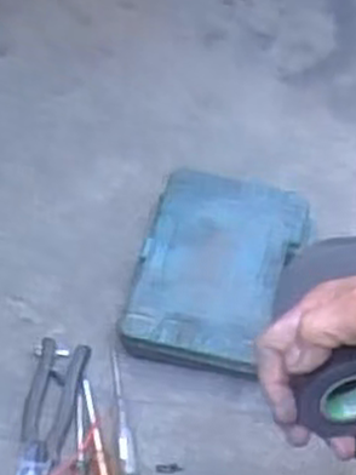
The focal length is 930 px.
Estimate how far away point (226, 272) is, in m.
1.059
